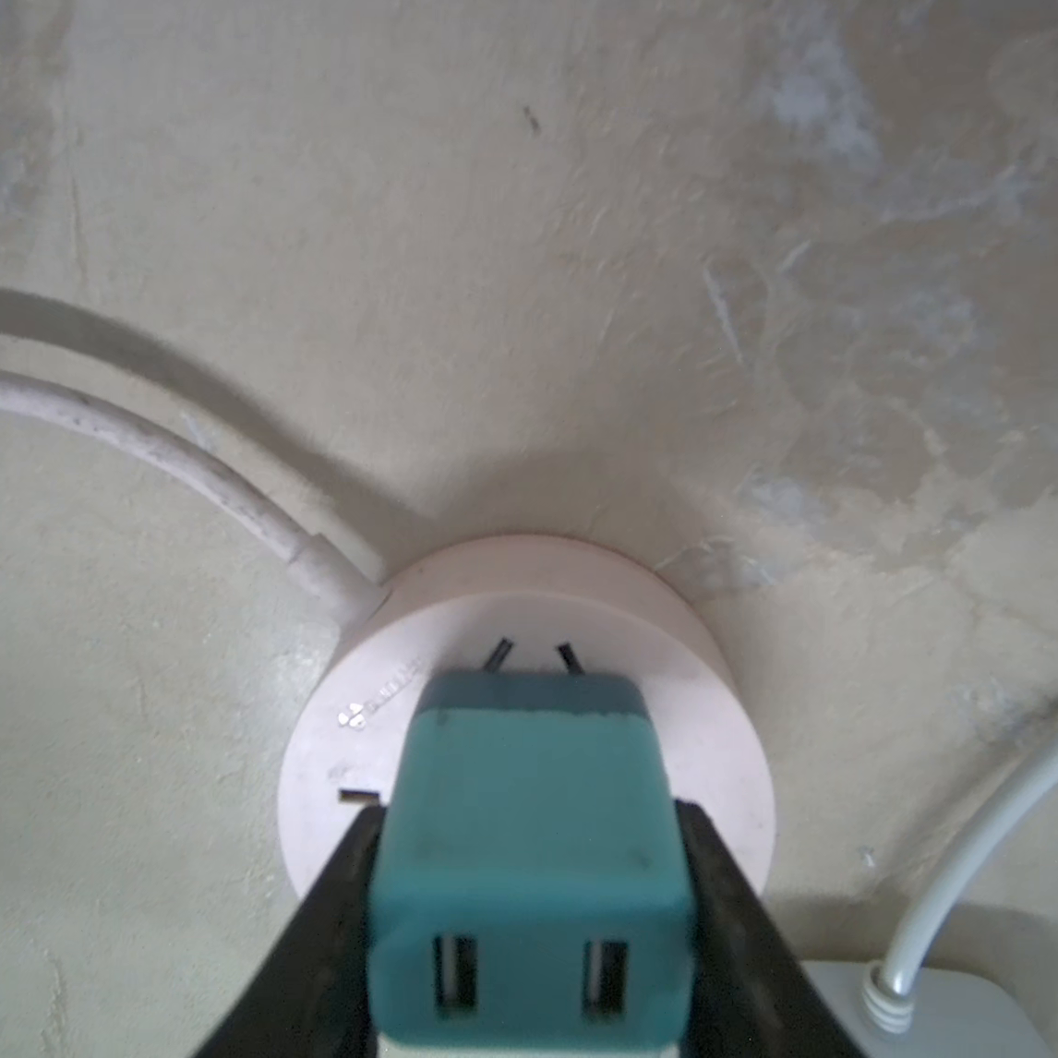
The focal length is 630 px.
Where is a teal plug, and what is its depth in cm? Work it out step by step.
Pixel: (534, 909)
Endpoints: (377, 857), (686, 865)
Span in pixels = sqrt((686 - 377)^2 + (865 - 857)^2) = 309 px
True span: about 3.8 cm
Depth = focal length * true span / span in pixels = 630 * 3.8 / 309 = 7.7 cm
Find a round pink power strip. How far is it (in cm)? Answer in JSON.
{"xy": [540, 590], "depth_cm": 11.2}
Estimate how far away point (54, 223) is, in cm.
12.6
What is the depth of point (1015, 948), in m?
0.164
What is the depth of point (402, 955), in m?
0.073
